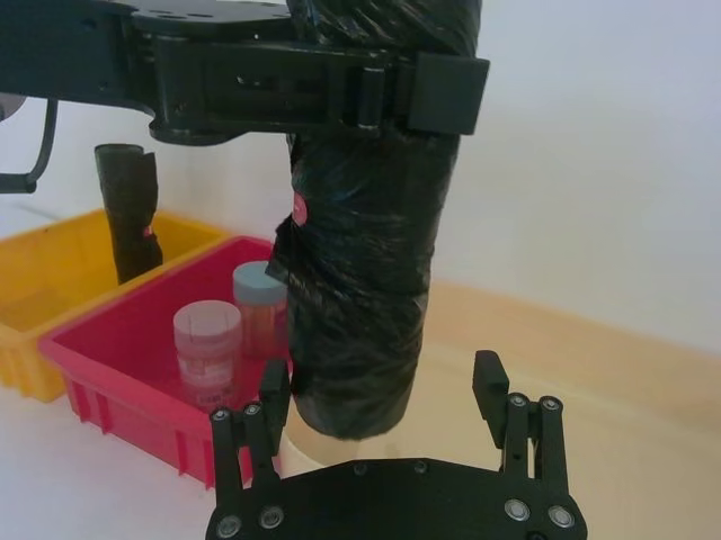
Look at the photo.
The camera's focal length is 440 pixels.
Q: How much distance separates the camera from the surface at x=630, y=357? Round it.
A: The depth is 40 centimetres.
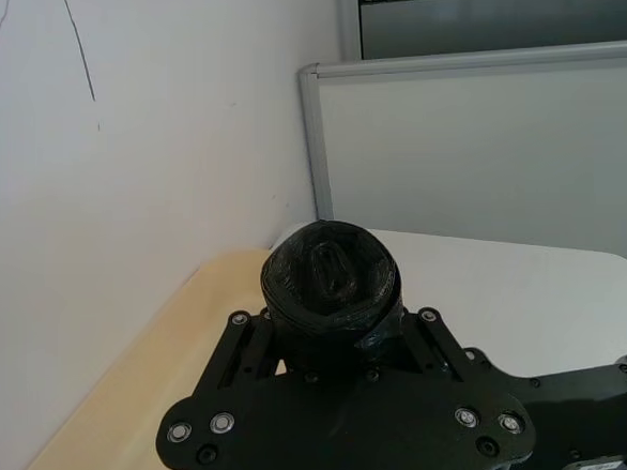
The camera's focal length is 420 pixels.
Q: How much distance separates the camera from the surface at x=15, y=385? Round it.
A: The depth is 33 centimetres.
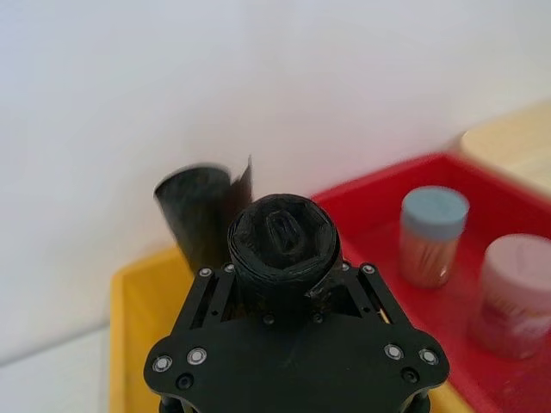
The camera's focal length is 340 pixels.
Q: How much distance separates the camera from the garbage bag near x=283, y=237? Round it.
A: The depth is 13 centimetres.
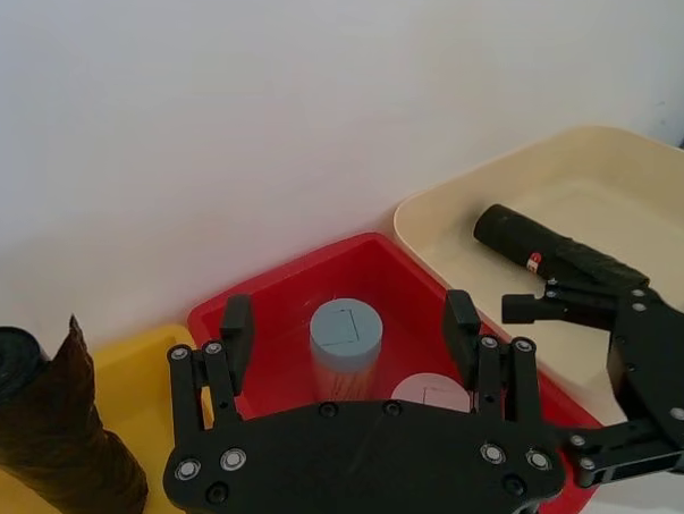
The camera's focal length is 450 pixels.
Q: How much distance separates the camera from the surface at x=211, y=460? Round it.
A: The depth is 11 centimetres.
